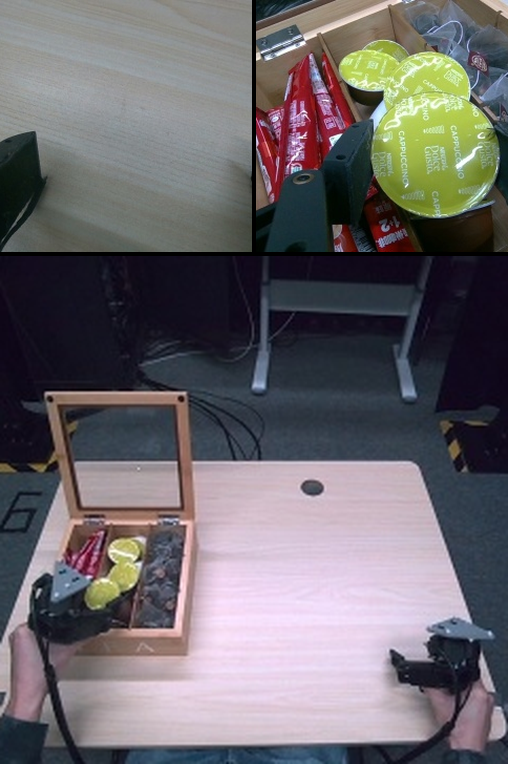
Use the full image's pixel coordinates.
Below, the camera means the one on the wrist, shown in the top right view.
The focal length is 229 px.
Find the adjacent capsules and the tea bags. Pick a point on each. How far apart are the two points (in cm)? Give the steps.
Adjacent capsules: at (427, 74), depth: about 14.3 cm
Tea bags: at (503, 78), depth: about 15.6 cm
Offset in the image plane: about 5.3 cm
Depth offset = 15.6 - 14.3 = 1.3 cm
Total distance = sqrt(offset in the image plane^2 + depth offset^2) = sqrt(5.3^2 + 1.3^2) = 5.5 cm
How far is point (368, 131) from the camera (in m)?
0.09
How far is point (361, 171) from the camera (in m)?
0.08
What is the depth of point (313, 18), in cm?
20.3
